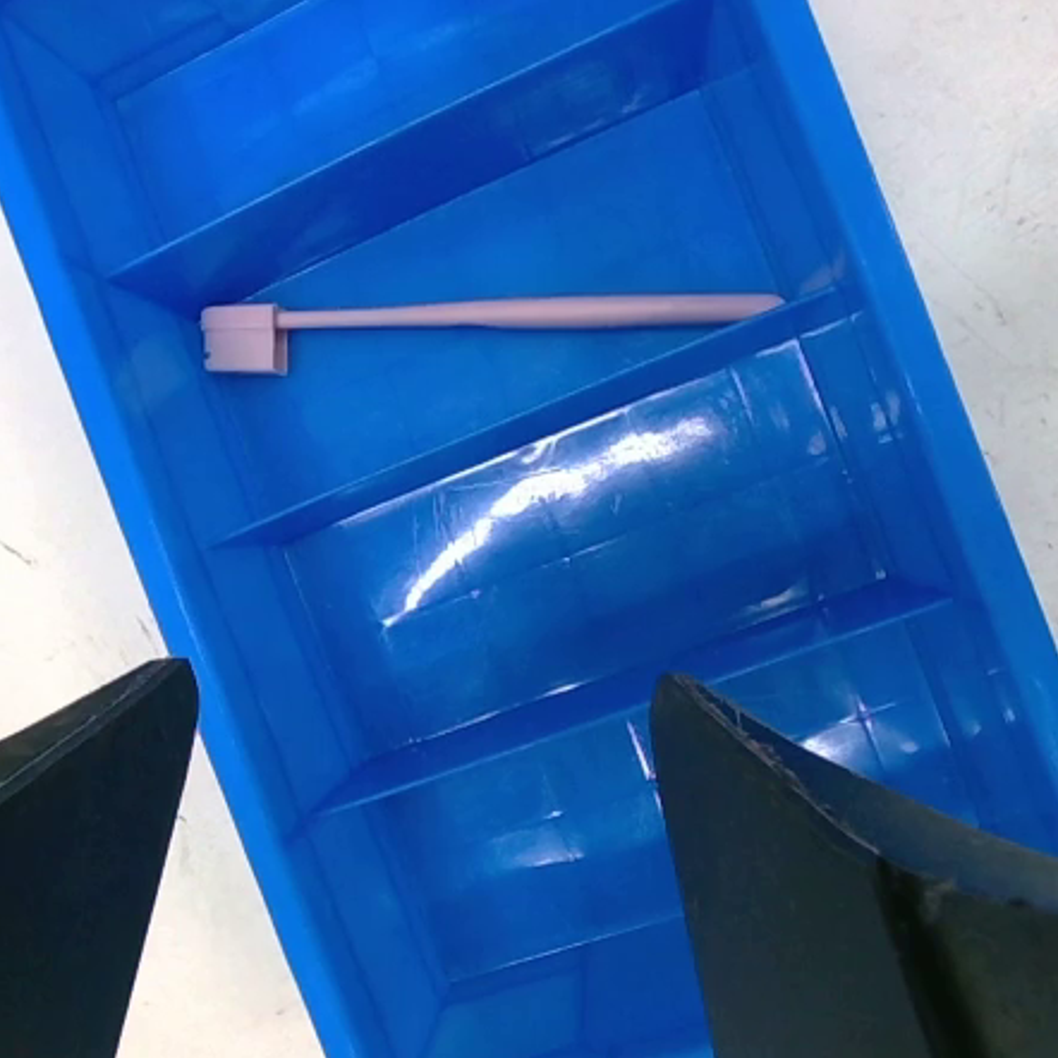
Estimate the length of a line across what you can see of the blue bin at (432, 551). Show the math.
Real size ≈ 19.5 cm
Edges: (156, 609), (924, 314)
Size in pixels = √((924 − 156)² + (609 − 314)²) = 823 px
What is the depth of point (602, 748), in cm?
30.6
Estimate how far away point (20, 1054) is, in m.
0.09
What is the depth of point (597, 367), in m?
0.30
